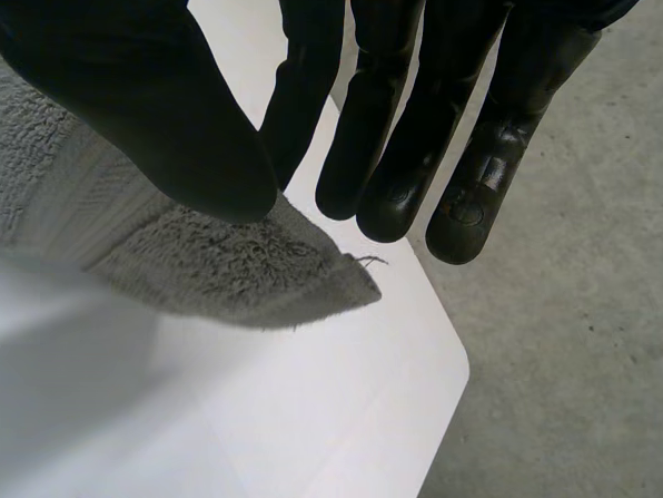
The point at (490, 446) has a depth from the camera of 85.3 centimetres.
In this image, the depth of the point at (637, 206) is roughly 64.1 centimetres.
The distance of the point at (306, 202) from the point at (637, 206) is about 48.4 centimetres.
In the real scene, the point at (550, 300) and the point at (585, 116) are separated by 29.2 centimetres, point to point.
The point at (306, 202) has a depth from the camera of 66.6 centimetres.
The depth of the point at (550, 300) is 73.2 centimetres.
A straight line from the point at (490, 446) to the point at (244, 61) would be 82.3 centimetres long.
